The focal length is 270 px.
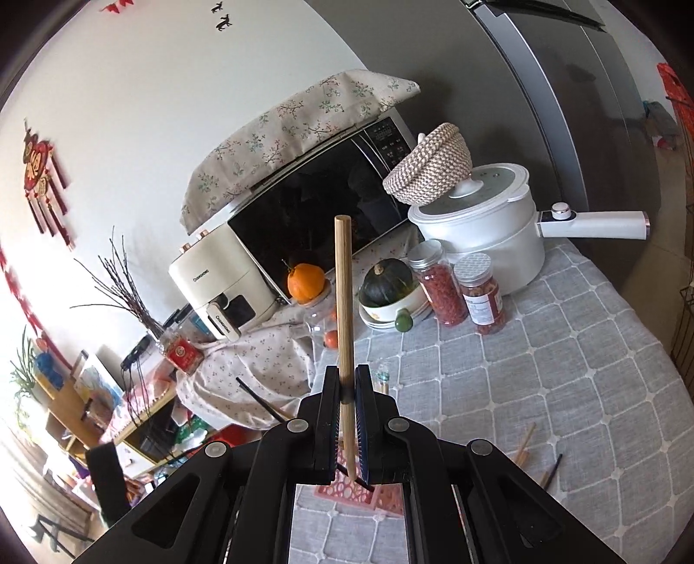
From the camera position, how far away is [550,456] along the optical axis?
194mm

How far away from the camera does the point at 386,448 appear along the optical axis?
0.234 ft

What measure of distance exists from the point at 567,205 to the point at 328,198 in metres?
0.47

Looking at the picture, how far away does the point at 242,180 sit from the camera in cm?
46.7

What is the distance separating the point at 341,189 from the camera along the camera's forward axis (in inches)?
21.82

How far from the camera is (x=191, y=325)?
2.412ft

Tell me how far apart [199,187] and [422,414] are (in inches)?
22.86

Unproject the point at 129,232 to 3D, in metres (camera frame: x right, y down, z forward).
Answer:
(-0.815, -0.271, 0.719)

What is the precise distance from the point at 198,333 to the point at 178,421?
41.1 centimetres

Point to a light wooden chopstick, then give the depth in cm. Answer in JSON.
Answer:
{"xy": [343, 295], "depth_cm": 10.8}

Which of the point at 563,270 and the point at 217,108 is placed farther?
the point at 217,108

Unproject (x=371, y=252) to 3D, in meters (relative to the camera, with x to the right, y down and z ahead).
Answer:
(0.055, -0.130, 0.652)

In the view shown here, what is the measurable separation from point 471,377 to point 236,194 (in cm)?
53.3

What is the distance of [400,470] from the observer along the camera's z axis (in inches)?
2.55

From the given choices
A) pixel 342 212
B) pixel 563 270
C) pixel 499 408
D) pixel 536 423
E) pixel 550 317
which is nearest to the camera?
pixel 536 423

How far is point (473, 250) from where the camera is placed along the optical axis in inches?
14.34

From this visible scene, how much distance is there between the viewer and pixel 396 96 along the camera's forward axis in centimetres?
43.3

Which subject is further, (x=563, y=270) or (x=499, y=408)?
(x=563, y=270)
